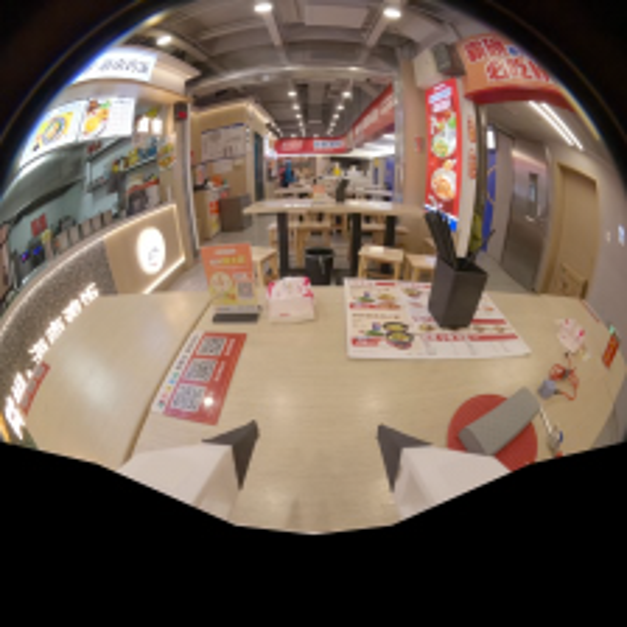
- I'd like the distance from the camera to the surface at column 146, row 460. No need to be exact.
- About 7 centimetres
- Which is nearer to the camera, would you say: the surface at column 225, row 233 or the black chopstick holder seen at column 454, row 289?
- The black chopstick holder seen at column 454, row 289
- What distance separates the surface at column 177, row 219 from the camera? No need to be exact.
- About 240 centimetres
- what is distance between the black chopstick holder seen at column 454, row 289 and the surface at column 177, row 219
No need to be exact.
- About 294 centimetres
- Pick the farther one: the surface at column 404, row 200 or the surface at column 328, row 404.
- The surface at column 404, row 200
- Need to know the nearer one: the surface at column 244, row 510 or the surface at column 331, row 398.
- The surface at column 244, row 510
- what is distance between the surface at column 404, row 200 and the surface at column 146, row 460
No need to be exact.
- About 296 centimetres
